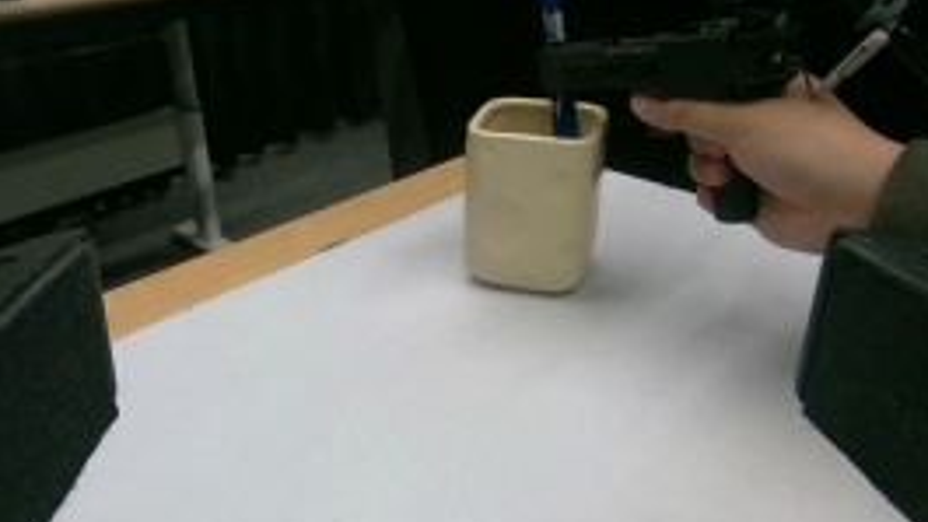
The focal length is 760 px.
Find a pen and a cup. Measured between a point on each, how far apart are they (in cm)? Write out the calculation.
Pen: pixel (565, 110), depth: about 46.5 cm
Cup: pixel (534, 169), depth: about 45.6 cm
Difference across the image: about 4.4 cm
Depth difference = 46.5 - 45.6 = 0.9 cm
Total distance = sqrt(difference across the image^2 + depth difference^2) = sqrt(4.4^2 + 0.9^2) = 4.5 cm
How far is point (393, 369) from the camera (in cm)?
43.5
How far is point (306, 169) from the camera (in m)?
2.460
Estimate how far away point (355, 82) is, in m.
2.772
